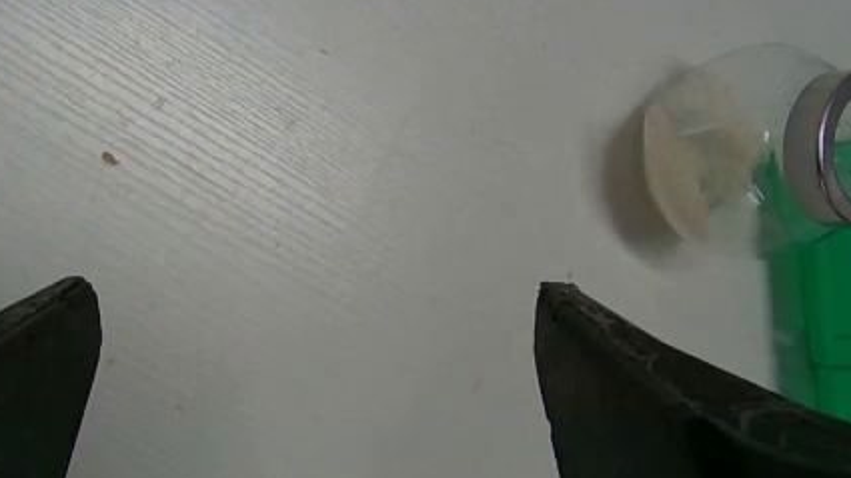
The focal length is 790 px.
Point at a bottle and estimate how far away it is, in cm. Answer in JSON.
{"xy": [771, 147], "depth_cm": 33.1}
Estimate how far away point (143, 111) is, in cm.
30.9
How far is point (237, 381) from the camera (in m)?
0.328
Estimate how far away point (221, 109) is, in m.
0.321
